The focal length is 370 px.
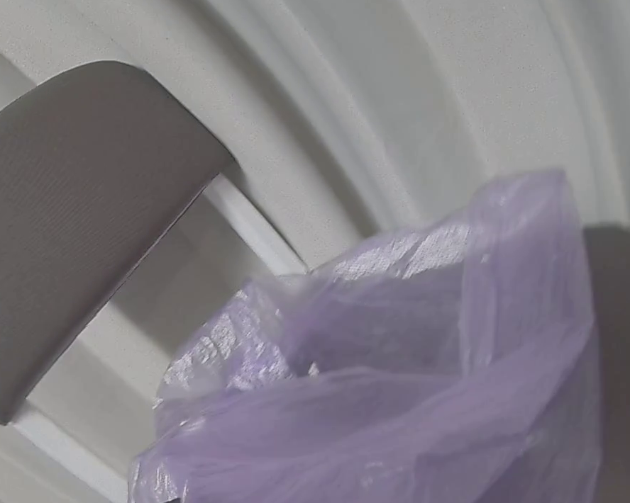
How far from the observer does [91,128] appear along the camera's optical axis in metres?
0.32

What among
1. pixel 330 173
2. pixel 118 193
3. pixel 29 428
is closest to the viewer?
pixel 29 428

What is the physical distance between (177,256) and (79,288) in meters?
0.17

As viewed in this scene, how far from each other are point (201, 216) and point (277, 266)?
0.12 metres

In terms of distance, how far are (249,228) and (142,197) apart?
0.15 m

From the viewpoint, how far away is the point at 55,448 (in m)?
0.24

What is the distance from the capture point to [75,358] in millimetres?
470

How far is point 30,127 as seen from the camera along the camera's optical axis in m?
0.28

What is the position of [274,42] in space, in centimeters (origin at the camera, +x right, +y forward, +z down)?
(-2.8, 34.8, -20.7)

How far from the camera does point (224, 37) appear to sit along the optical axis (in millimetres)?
349

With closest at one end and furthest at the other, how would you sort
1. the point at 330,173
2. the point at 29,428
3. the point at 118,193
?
1. the point at 29,428
2. the point at 118,193
3. the point at 330,173

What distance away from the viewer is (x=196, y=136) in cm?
39.4

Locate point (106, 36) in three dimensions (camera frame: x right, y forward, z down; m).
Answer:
(-0.203, 0.332, -0.246)

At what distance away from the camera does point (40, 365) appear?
0.792ft

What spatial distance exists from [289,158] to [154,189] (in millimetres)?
152

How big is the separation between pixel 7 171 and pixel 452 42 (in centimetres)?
48.7

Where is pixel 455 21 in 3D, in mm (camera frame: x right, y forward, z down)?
(171, 395, -254)

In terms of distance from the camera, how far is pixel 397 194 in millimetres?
422

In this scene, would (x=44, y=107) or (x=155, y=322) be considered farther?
(x=155, y=322)

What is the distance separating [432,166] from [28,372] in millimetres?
479

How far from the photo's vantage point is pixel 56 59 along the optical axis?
0.34 m

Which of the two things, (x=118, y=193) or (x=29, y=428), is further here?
(x=118, y=193)

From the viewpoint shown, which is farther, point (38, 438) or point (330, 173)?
point (330, 173)
